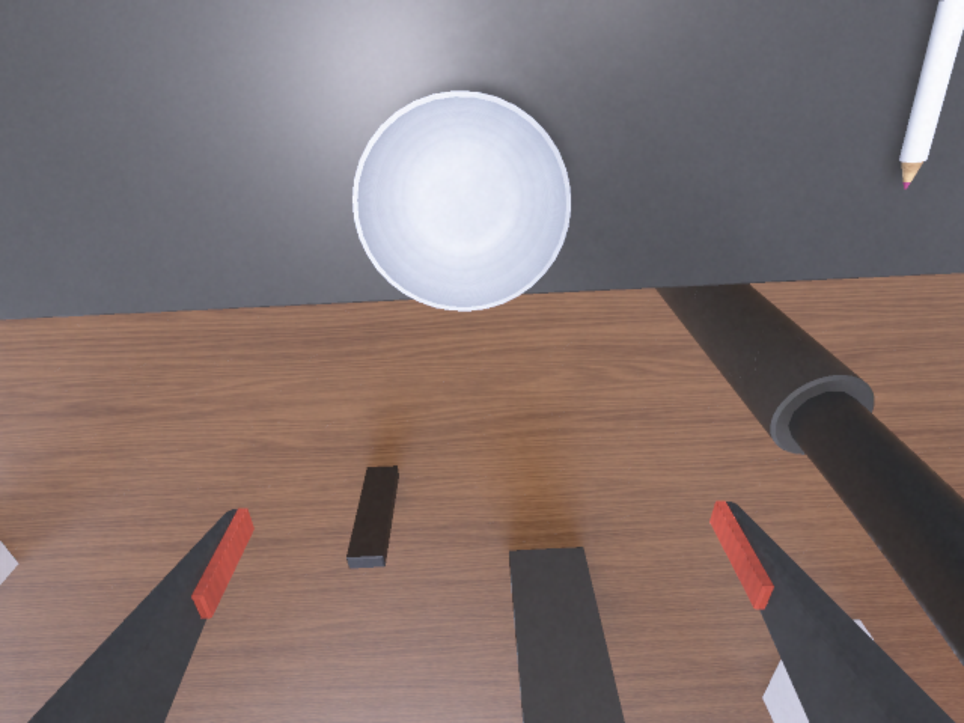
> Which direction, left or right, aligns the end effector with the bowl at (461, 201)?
Left
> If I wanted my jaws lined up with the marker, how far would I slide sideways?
Right 28.9 cm
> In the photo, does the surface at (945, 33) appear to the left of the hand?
No
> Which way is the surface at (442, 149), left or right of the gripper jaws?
Left
